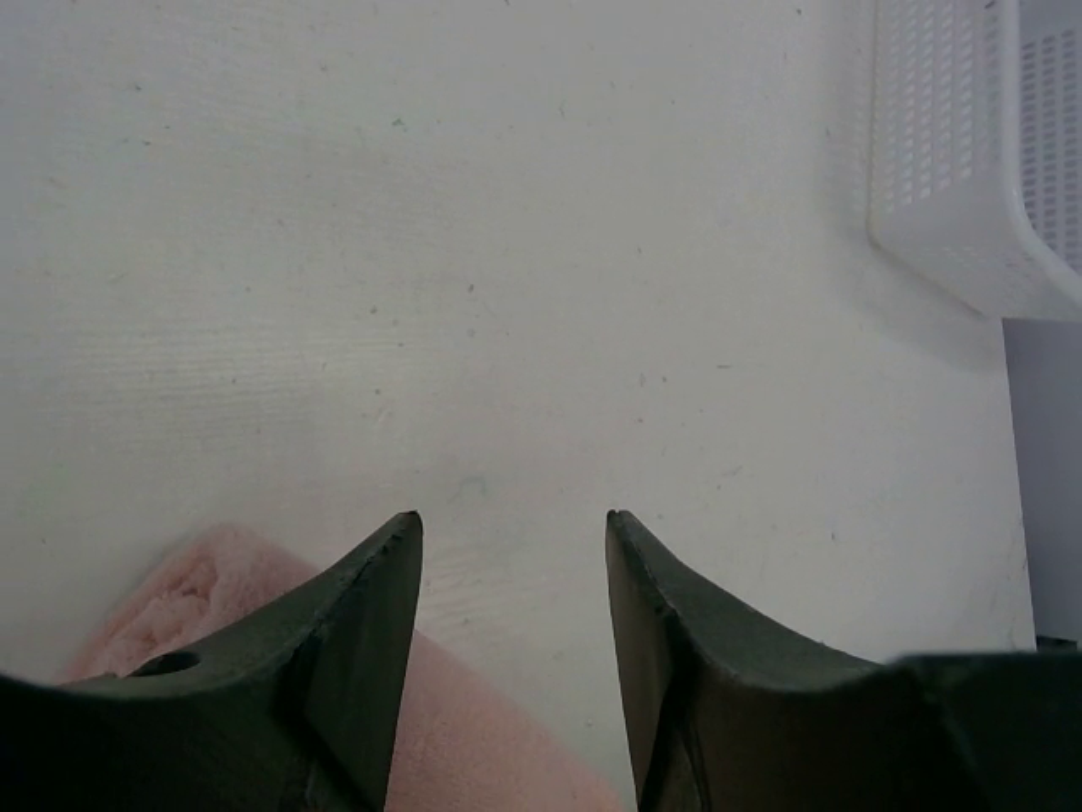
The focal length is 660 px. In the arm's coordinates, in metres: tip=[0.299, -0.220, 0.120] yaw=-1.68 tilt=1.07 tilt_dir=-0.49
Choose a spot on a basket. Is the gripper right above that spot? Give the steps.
Basket: pixel (974, 203)
Going straight down, the gripper lands at: (353, 505)
Error right in the picture ~ 0.340 m
Error up in the picture ~ 0.175 m
Picture right, in the arm's axes = (cos(yaw), sin(yaw)) = (cos(-1.68), sin(-1.68)) = (-0.109, -0.994)
Picture up, in the arm's axes = (-sin(yaw), cos(yaw)) = (0.994, -0.109)
Move = error right * picture right + error up * picture up = 0.340 * (-0.109, -0.994) + 0.175 * (0.994, -0.109) = (0.137, -0.357) m
New position = tip + move = (0.299, -0.220) + (0.137, -0.357) = (0.436, -0.577) m
Length of the move = sqrt(0.137**2 + (-0.357)**2) = 0.382 m
Lined up (within 0.02 m)? 0.382 >= 0.02, so no
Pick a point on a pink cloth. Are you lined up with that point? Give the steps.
Pink cloth: pixel (470, 753)
Going straight down, the gripper lands at: (353, 505)
Error right in the picture ~ 0.046 m
Error up in the picture ~ -0.093 m
Picture right, in the arm's axes = (cos(yaw), sin(yaw)) = (cos(-1.68), sin(-1.68)) = (-0.109, -0.994)
Picture up, in the arm's axes = (-sin(yaw), cos(yaw)) = (0.994, -0.109)
Move = error right * picture right + error up * picture up = 0.046 * (-0.109, -0.994) + (-0.093) * (0.994, -0.109) = (-0.097, -0.036) m
New position = tip + move = (0.299, -0.220) + (-0.097, -0.036) = (0.202, -0.256) m
Length of the move = sqrt((-0.097)**2 + (-0.036)**2) = 0.103 m
Lined up (within 0.02 m)? 0.103 >= 0.02, so no
